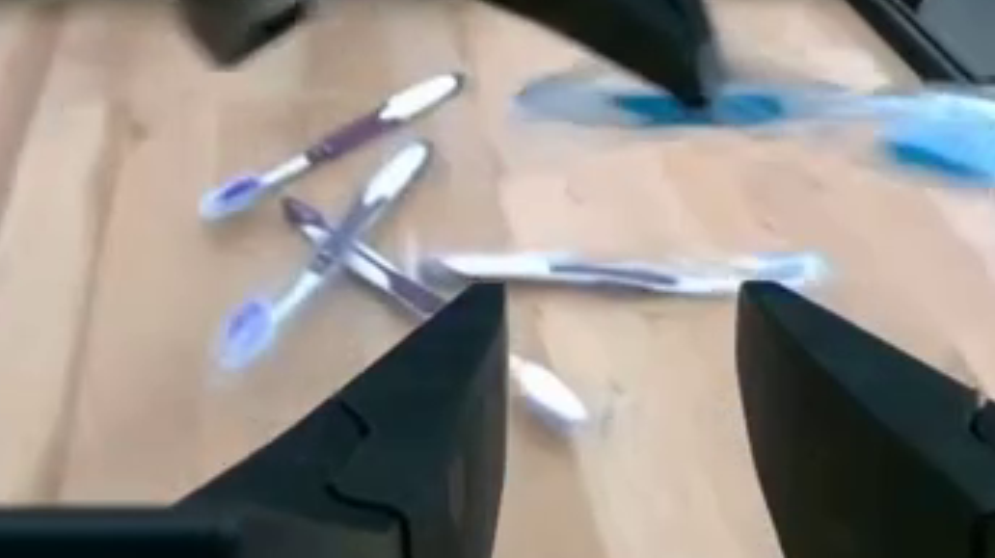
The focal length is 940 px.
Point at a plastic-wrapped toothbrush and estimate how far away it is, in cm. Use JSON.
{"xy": [530, 267], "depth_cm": 43.5}
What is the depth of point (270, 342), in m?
0.388
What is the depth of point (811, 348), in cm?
8.4
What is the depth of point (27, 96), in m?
0.500
